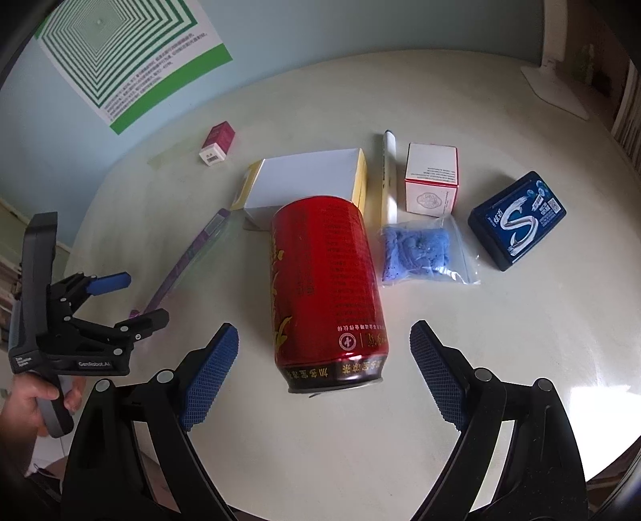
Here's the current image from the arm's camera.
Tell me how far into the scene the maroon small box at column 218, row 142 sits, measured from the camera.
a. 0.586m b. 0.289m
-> b
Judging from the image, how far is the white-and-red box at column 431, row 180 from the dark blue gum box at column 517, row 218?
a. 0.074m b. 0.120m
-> a
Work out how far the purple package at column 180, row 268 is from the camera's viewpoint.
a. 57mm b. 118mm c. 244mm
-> c
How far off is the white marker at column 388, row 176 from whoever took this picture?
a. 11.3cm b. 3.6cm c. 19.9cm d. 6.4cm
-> c
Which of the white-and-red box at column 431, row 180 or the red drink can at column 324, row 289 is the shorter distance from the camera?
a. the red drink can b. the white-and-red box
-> a
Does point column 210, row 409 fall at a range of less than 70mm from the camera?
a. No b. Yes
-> a
